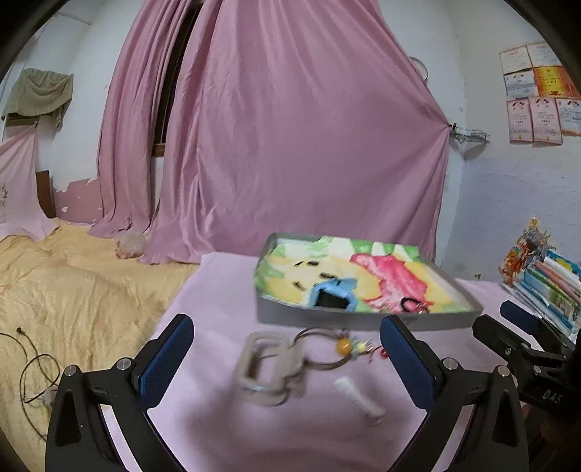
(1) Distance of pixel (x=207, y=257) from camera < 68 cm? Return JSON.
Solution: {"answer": true}
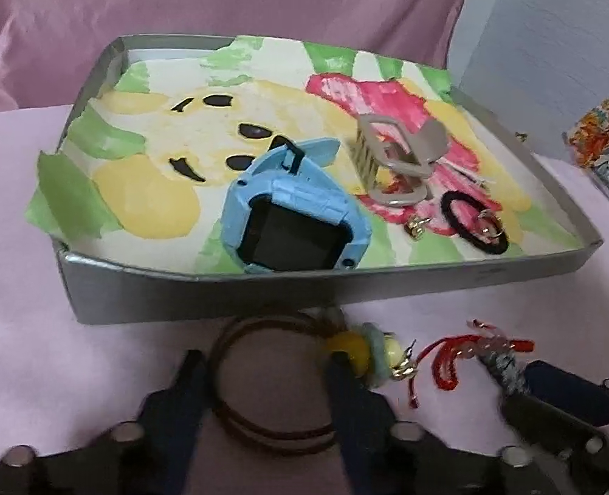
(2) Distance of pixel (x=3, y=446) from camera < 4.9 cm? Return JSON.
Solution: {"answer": false}
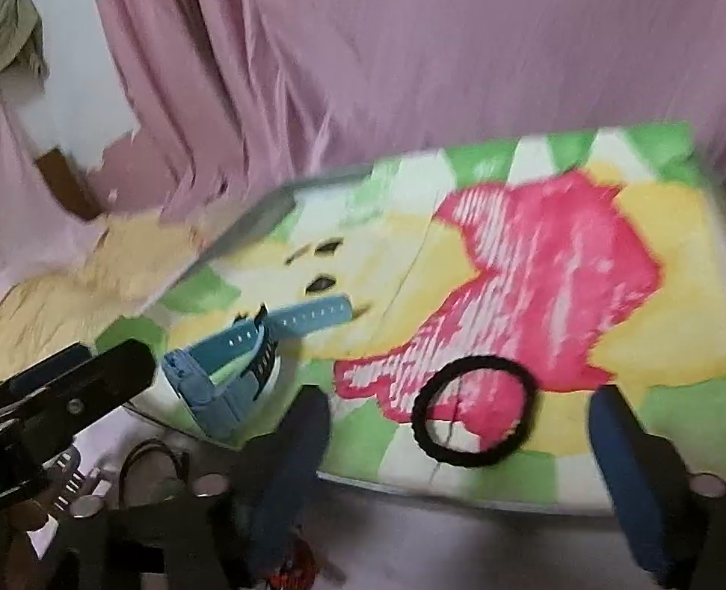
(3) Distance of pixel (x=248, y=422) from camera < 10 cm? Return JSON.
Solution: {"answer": false}
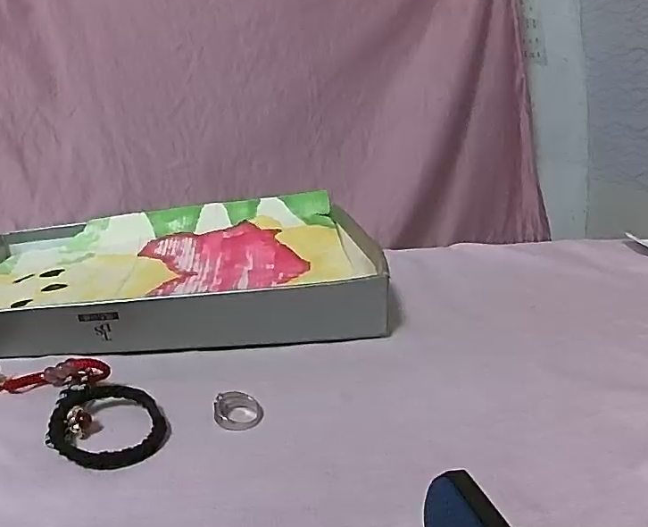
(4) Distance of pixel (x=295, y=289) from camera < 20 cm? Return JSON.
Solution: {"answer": false}
